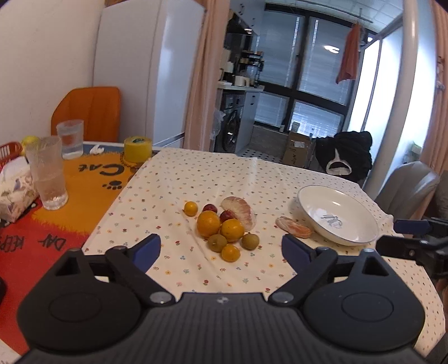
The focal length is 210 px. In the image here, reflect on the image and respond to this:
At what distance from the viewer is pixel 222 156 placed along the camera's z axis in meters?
0.64

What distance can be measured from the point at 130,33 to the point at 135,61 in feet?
0.58

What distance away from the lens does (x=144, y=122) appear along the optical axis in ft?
3.20

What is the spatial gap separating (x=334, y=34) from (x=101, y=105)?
9.538ft

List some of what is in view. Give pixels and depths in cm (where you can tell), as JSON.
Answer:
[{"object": "flowered tablecloth", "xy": [213, 179], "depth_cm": 49.7}, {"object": "grey chair", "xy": [406, 182]}, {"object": "plate", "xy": [361, 221], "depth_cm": 40.7}, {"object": "peeled pomelo wedge", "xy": [241, 213], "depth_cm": 37.8}]

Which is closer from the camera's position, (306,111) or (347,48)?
(347,48)

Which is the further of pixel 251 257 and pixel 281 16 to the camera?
pixel 281 16

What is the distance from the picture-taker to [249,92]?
2205mm

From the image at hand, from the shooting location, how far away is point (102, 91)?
90.8 centimetres

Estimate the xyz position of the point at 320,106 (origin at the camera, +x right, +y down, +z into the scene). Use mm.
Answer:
(1334, -1105, 2473)

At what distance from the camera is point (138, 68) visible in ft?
2.82

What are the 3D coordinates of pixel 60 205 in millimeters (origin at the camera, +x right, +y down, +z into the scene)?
(-310, 35, 310)

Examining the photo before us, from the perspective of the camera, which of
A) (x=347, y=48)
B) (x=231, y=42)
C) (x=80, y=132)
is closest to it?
(x=80, y=132)

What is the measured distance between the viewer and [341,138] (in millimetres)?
1236

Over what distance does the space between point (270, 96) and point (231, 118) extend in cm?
118.0

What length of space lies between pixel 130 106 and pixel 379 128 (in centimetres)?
177.8

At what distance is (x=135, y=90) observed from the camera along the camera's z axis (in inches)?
36.07

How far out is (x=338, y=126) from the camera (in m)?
2.51
